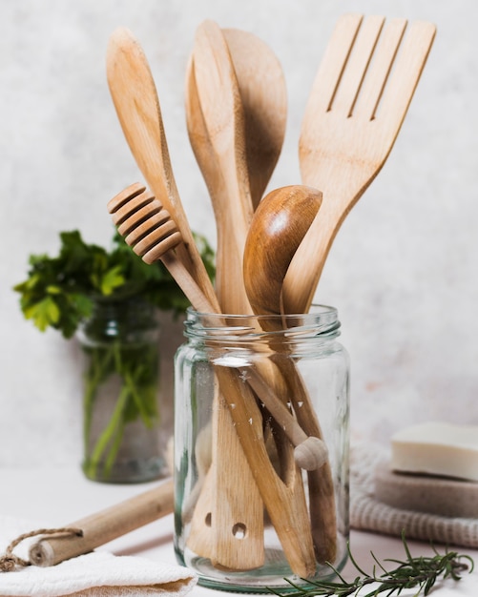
will need to grip the glass jar near (260,449), how wide is it
Don't use digits. Answer: three inches
Please work out how wide the parsley bunch near (107,353) is. Don't use digits. Answer: five inches
The wooden utensil near (232,296) length? Don't use digits. Answer: twelve inches
How long is the glass jar near (260,449) please? Don't use digits. Answer: five inches
Please give distance of the wooden utensil near (232,296) from the glass jar near (260,449). Don't use digits. Answer: three inches
Give me the depth of the wooden rolling pin. Don't use digits. Answer: twenty-nine inches
